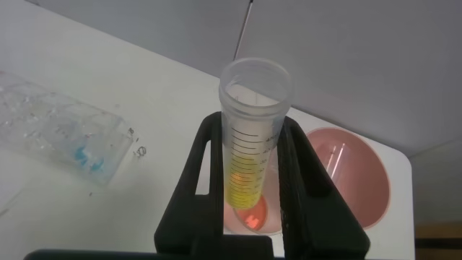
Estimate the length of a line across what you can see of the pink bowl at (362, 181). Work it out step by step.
Actual size ≈ 13.7 cm
Opposite edges: (331, 127), (383, 214)
Size in pixels = √((383 - 331)² + (214 - 127)²) = 101 px
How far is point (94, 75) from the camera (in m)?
0.41
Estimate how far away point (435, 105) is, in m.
0.34
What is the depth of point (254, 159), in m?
0.12
